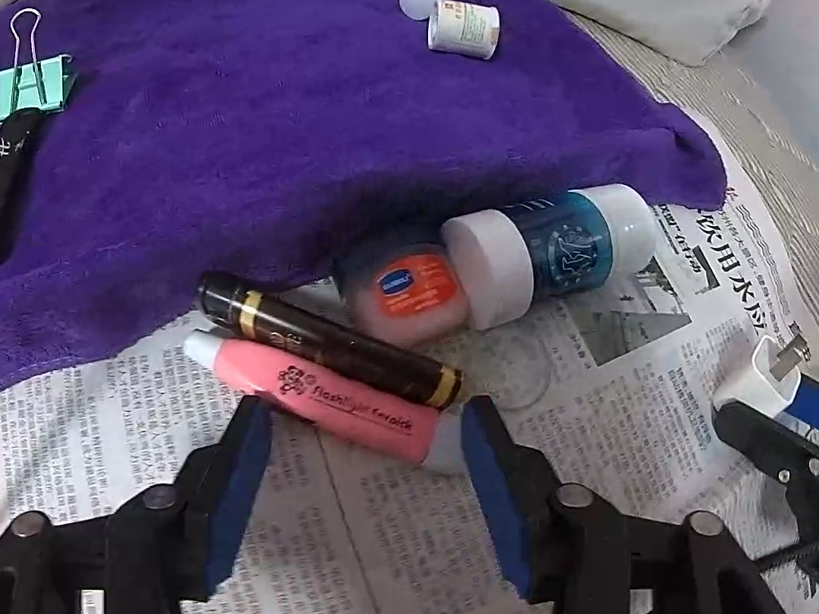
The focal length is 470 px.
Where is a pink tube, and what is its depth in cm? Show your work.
Pixel: (375, 420)
Edge pixels: (317, 425), (336, 374)
Size in the image = sqrt((336 - 317)^2 + (425 - 374)^2) = 54 px
Actual size: about 1.5 cm
Depth = focal length * actual size / size in the image = 470 * 1.5 / 54 = 13.1 cm
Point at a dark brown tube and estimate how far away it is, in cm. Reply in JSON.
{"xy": [409, 376], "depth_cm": 12.1}
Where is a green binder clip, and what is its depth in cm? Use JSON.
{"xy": [42, 84], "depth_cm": 16.3}
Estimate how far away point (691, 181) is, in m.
0.180
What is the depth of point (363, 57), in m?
0.207
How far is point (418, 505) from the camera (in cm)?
12.1
